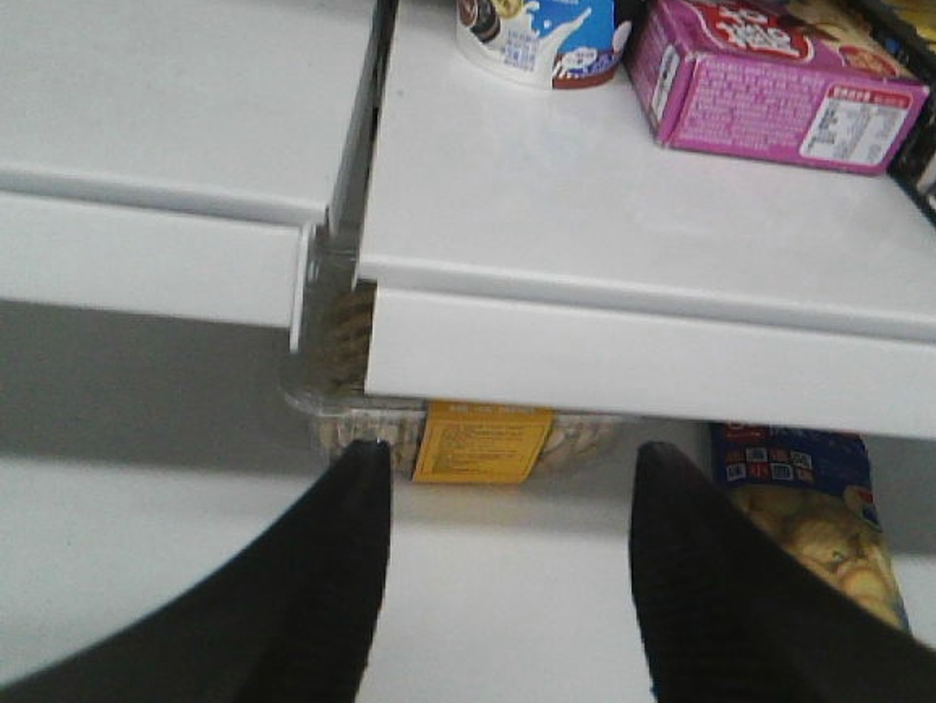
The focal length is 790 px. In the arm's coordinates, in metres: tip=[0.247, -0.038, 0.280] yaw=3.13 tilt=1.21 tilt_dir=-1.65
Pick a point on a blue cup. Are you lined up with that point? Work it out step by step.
Blue cup: at (543, 4)
Where the gripper would land, going straight down: (492, 579)
Gap right in the picture ≈ 0.009 m
Gap up in the picture ≈ 0.210 m
Picture right, in the arm's axes = (cos(yaw), sin(yaw)) = (cos(3.13), sin(3.13)) = (-1.000, 0.012)
Picture up, in the arm's axes = (-sin(yaw), cos(yaw)) = (-0.012, -1.000)
Move = gap right * picture right + gap up * picture up = 0.009 * (-1.000, 0.012) + 0.210 * (-0.012, -1.000) = (-0.012, -0.210) m
Target = tip + move = (0.247, -0.038) + (-0.012, -0.210) = (0.235, -0.248) m
Distance to move = sqrt((-0.012)^2 + (-0.210)^2) = 0.210 m
Lined up (within 0.02 m)? 0.210 >= 0.02, so no
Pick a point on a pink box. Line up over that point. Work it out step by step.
Pink box: at (761, 59)
Where the gripper would land, going straight down: (492, 579)
Gap right in the picture ≈ 0.081 m
Gap up in the picture ≈ 0.182 m
Picture right, in the arm's axes = (cos(yaw), sin(yaw)) = (cos(3.13), sin(3.13)) = (-1.000, 0.012)
Picture up, in the arm's axes = (-sin(yaw), cos(yaw)) = (-0.012, -1.000)
Move = gap right * picture right + gap up * picture up = 0.081 * (-1.000, 0.012) + 0.182 * (-0.012, -1.000) = (-0.083, -0.181) m
Target = tip + move = (0.247, -0.038) + (-0.083, -0.181) = (0.164, -0.219) m
Distance to move = sqrt((-0.083)^2 + (-0.181)^2) = 0.199 m
Lined up already (within 0.02 m)? 0.199 >= 0.02, so no
